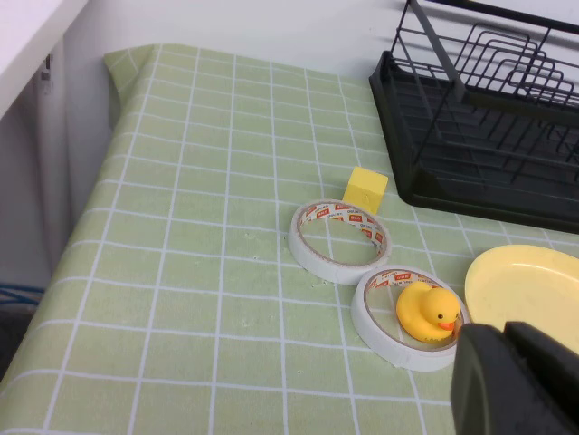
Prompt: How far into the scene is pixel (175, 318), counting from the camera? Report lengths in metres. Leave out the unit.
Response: 0.400

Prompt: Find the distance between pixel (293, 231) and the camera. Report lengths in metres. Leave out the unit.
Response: 0.475

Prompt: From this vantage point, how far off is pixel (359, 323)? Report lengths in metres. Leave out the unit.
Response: 0.414

